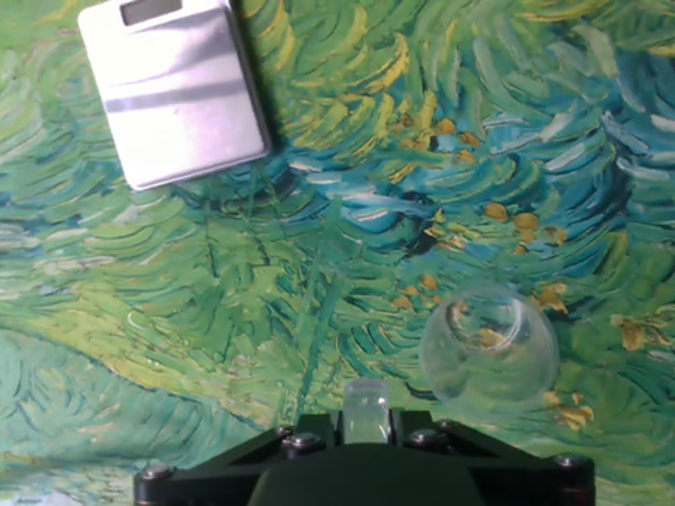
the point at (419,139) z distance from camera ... 42.5cm
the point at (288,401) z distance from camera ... 46.8cm
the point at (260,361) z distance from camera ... 46.8cm
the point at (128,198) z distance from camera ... 46.8cm
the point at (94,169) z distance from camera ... 47.0cm
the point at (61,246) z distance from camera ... 48.2cm
